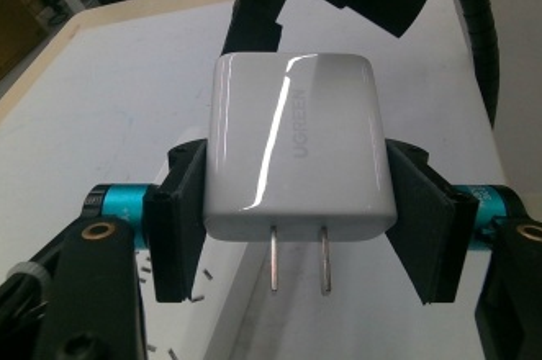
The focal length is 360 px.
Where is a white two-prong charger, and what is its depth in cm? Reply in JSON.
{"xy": [295, 143], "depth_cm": 8.3}
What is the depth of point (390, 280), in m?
0.195
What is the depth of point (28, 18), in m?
2.288
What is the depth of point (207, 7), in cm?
46.7
